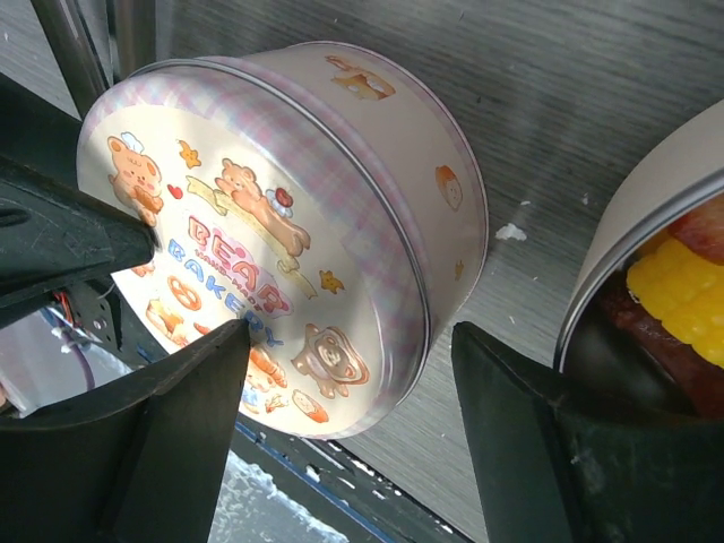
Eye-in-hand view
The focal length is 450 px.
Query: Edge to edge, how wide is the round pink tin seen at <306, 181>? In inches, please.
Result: 4.3 in
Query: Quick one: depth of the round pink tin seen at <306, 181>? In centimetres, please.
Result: 10.3 cm
